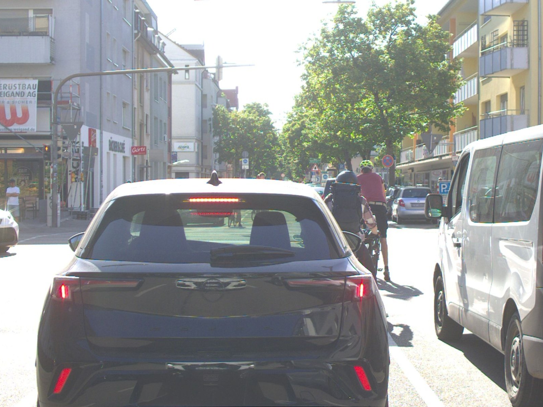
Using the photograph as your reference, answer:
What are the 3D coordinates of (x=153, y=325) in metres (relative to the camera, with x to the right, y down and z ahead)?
(-0.56, 0.58, 5.51)

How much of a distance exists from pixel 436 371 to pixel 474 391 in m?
0.77

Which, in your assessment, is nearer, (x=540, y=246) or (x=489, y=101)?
(x=540, y=246)

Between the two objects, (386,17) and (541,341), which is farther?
(386,17)

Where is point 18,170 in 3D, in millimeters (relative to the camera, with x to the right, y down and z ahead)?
(-10454, -1341, 48082)

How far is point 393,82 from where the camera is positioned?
53.9 m

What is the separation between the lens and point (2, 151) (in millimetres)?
45526

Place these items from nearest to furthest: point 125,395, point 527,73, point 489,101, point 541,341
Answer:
point 125,395, point 541,341, point 527,73, point 489,101

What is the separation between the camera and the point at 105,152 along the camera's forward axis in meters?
47.1

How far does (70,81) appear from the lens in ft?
157

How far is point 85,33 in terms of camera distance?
47827 mm

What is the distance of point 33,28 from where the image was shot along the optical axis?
4805 cm

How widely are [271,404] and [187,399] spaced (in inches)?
16.0

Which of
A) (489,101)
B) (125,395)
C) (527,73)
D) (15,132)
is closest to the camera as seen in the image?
(125,395)

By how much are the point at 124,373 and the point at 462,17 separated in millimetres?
68215

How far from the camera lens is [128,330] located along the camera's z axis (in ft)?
18.1

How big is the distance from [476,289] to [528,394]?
6.75 ft

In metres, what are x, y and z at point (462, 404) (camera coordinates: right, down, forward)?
(1.34, 1.40, 8.17)

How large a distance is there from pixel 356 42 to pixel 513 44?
7.49m

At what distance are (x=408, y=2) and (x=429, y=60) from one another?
19.3 ft

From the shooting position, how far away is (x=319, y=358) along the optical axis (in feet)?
18.2

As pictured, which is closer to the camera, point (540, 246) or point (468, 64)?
point (540, 246)

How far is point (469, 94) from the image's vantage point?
219ft
